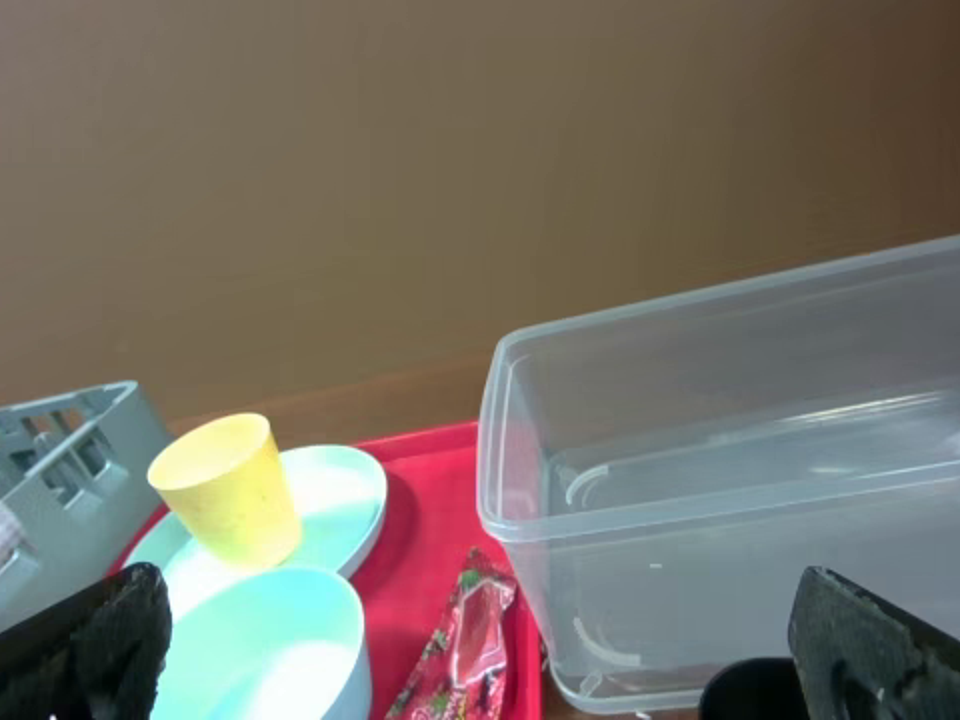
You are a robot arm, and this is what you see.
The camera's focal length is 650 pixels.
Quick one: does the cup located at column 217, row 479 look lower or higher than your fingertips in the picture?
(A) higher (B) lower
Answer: A
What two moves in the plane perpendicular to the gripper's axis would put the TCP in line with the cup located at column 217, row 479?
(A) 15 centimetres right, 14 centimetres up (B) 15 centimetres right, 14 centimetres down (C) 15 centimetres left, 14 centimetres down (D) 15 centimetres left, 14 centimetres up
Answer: C
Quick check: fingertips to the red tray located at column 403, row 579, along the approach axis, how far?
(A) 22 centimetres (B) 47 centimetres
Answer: A
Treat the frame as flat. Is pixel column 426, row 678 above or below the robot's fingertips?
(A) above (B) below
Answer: B
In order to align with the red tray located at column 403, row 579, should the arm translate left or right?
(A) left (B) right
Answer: A
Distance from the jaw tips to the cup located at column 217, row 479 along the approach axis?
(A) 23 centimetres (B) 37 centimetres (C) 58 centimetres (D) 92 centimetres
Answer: A
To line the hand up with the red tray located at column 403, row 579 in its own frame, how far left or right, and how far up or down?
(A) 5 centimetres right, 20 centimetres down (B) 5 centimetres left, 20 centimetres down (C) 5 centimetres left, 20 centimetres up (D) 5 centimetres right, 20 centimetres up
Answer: B
